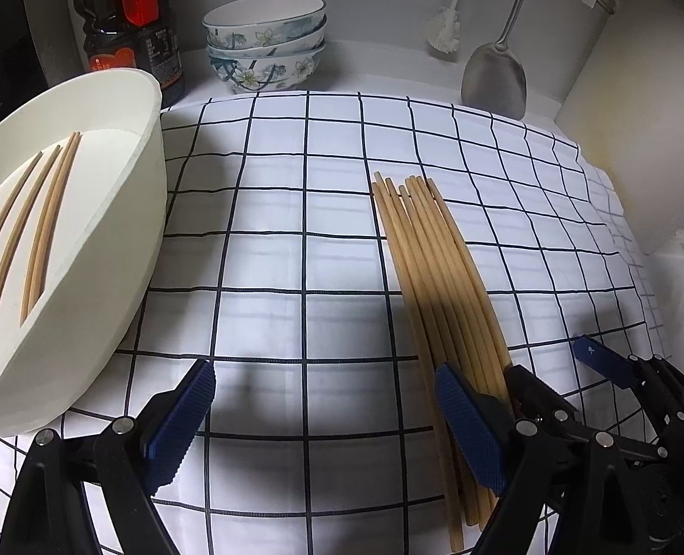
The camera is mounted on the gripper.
(1) The cream oval tray @ [94, 296] and the metal spatula @ [494, 80]: how much farther off is the second one? Use m. Round it.
Solution: 0.17
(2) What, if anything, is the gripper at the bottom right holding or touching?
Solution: It appears to be gripping a bundle of thin wooden sticks.
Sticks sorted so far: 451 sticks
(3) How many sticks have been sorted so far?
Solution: So far, 451 sticks have been sorted.
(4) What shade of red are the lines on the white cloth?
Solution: The lines are black, not red.
(5) Could you estimate how far the hanging brush @ [446, 30] is from the camera? Use m. Round it.
Solution: 0.27
(6) In three-dimensional space, how far apart are the checked cloth @ [306, 256] and the cream oval tray @ [94, 296]? Use m. Round it.
Solution: 0.12
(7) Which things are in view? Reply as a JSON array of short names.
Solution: ["wooden sticks", "cream container", "checked cloth", "stacked bowls", "dark bottle", "metal spatula", "white brush", "gripper fingers"]
